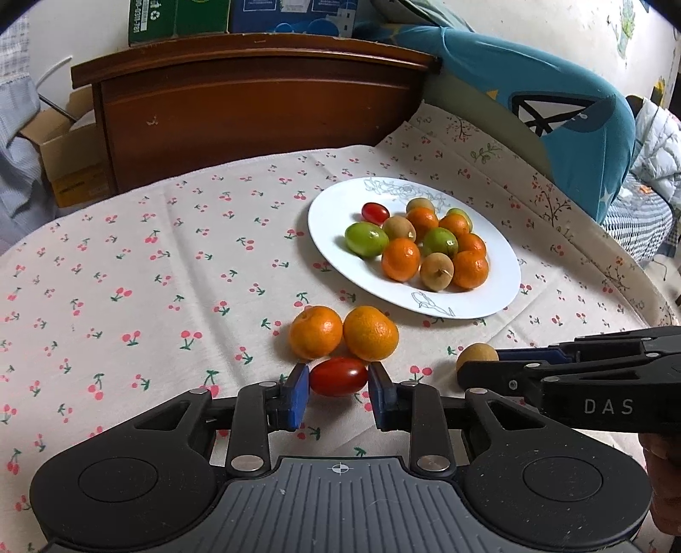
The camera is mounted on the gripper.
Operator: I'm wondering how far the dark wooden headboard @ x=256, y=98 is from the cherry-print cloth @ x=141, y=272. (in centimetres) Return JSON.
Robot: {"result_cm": 25.7}
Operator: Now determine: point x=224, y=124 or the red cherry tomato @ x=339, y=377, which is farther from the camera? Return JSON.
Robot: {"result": "point x=224, y=124"}
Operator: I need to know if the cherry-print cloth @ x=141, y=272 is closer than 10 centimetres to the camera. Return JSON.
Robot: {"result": false}
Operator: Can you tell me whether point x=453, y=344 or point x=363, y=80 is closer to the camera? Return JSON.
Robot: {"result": "point x=453, y=344"}
